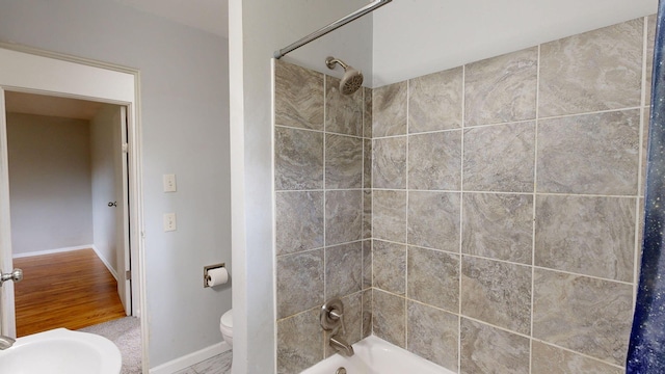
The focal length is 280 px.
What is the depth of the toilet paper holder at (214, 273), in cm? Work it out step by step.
Edge pixels: (203, 275), (228, 275)
True span: about 18.9 cm
Span in the image = 228 - 203 = 25 px
Distance from the camera = focal length * true span / span in the image = 280 * 18.9 / 25 = 211.7 cm
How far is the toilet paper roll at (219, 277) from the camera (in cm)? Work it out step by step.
Edge pixels: (207, 275), (228, 275)
True span: about 15.8 cm
Span in the image = 228 - 207 = 21 px
Distance from the camera = focal length * true span / span in the image = 280 * 15.8 / 21 = 210.7 cm
